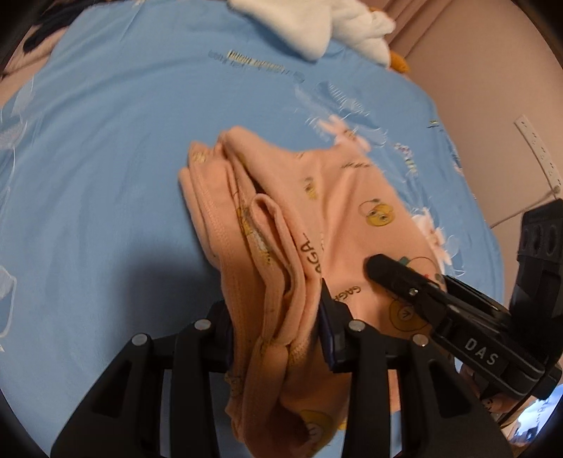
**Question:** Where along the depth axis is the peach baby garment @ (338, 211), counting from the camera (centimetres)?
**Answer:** 17.1 cm

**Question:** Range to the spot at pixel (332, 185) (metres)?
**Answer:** 0.185 m

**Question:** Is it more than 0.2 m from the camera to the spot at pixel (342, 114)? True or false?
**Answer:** true

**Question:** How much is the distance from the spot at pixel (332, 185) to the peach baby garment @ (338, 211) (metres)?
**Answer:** 0.028 m

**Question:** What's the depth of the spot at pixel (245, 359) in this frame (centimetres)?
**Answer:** 8.7 cm

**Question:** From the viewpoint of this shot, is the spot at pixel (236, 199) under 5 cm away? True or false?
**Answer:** false

